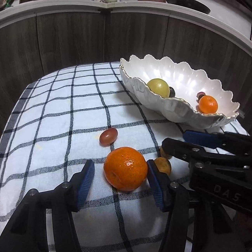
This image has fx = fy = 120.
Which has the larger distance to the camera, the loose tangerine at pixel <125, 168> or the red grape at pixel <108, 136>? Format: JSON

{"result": "red grape"}

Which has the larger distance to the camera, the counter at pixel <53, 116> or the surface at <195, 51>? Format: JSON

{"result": "surface at <195, 51>"}

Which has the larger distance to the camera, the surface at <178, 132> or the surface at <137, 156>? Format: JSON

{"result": "surface at <178, 132>"}

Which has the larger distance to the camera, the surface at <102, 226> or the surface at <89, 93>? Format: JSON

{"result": "surface at <89, 93>"}

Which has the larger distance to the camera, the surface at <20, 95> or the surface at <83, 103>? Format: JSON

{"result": "surface at <20, 95>"}

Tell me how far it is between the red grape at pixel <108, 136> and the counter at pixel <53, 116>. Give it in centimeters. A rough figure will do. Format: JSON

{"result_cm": 11}

